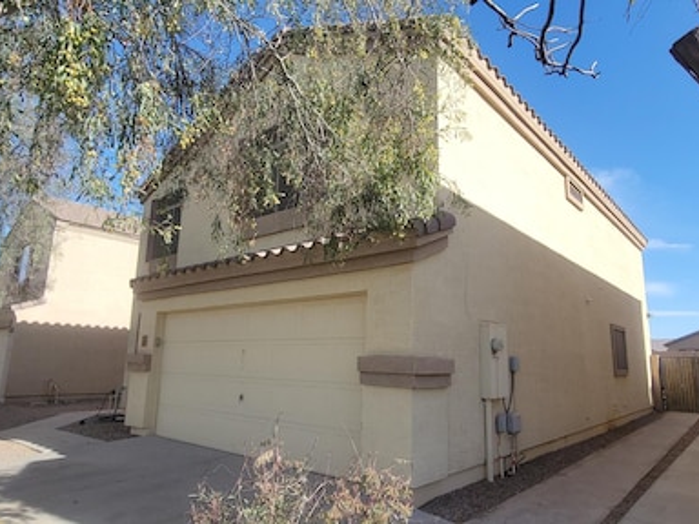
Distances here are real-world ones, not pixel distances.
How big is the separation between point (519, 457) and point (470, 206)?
12.3 ft

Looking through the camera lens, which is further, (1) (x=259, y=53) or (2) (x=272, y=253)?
(2) (x=272, y=253)

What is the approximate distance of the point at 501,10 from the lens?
5.42 m

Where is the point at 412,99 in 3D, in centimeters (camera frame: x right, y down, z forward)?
(70, -181, 600)

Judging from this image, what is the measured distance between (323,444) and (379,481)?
4.01 metres

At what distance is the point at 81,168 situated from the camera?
181 inches

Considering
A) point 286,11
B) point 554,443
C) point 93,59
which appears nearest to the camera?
point 93,59

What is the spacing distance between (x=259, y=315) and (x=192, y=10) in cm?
469

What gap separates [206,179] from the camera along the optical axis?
6698 mm

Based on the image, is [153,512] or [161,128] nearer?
[161,128]

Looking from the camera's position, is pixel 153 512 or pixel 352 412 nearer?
pixel 153 512

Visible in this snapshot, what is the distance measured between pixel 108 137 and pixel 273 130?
1850 mm

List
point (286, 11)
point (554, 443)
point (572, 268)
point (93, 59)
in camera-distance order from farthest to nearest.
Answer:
point (572, 268), point (554, 443), point (286, 11), point (93, 59)

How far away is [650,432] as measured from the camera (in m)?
11.6

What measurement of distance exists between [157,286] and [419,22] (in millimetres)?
7232

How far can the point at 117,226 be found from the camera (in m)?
5.22

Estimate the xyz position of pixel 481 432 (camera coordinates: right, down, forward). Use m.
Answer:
(1.76, 2.26, 7.16)

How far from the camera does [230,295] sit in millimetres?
8863

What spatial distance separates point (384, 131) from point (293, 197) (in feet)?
8.72

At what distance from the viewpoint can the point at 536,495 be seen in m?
6.52

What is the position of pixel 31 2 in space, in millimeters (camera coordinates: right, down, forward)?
(-2449, -2004, 4236)

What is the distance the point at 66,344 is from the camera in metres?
18.5

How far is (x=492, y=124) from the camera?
8.70m
